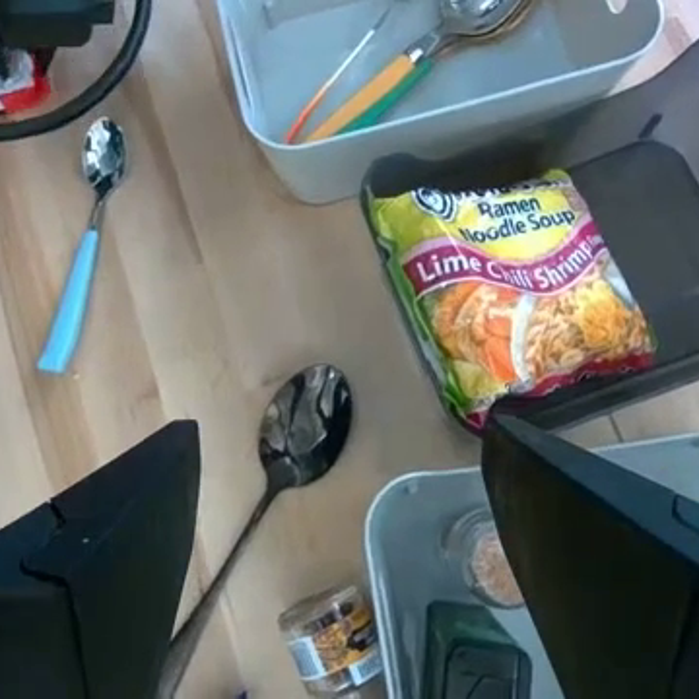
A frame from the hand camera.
> How far forward must the end effector still travel before its fingertips draw even with the dark spoon near <305, 418>? (Unit: meters)
roughly 0.182 m
> Which side of the fingers is the dark spoon near <305, 418> on, and how far over? (Unit: meters)
0.005 m left
